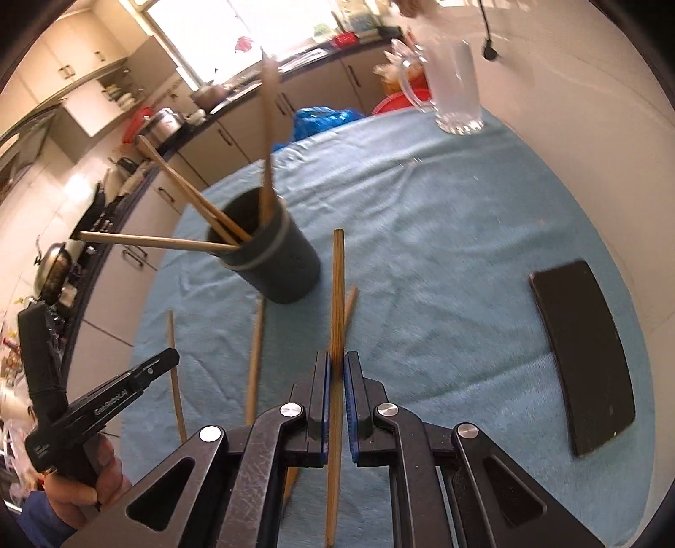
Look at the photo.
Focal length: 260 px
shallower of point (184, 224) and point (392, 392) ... Point (392, 392).
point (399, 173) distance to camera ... 0.308 metres.
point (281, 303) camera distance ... 0.278 metres.
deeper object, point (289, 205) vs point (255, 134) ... Point (255, 134).
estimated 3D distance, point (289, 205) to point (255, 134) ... 1.206 metres.
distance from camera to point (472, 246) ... 0.222 metres.
